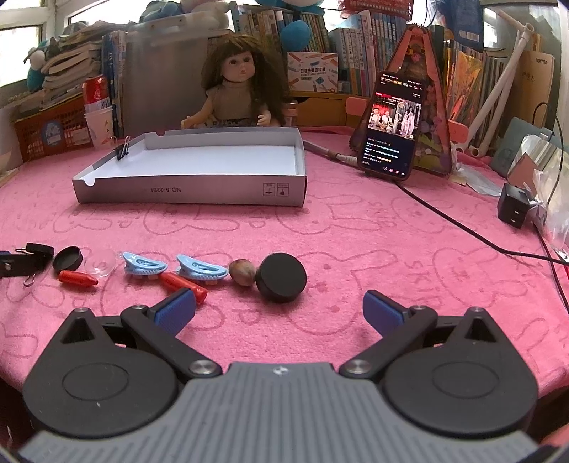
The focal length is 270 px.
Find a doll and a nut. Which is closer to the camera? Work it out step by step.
Doll: pixel (238, 93), depth ~ 48.2 cm
Nut: pixel (242, 272), depth ~ 17.9 cm
Comparison: 17.9 < 48.2
Closer: nut
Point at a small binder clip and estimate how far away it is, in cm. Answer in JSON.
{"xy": [123, 151], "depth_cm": 37.7}
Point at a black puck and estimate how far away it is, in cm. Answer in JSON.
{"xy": [281, 278], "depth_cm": 17.3}
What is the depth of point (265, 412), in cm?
4.2
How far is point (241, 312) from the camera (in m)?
0.167
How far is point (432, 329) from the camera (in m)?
0.077
